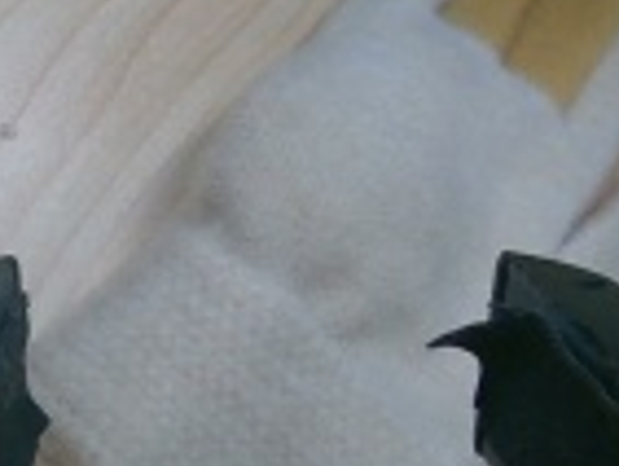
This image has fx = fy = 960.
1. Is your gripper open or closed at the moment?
It looks open, with a wide gap between my two dark fingers.
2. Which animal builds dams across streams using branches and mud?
Beavers build dams from branches and mud.
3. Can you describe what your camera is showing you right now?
I see a soft, pale grey or whitish fabric-like item lying on a light surface with wood-like grain. Dark, jagged-edged shapes come in from the left and right sides, and there is a yellowish-tan patch at the top right. The picture is quite blurry, so I can't make out fine details.
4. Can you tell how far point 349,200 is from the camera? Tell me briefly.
I'd say 18.2cm.
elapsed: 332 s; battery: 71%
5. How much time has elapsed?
332 seconds have elapsed.
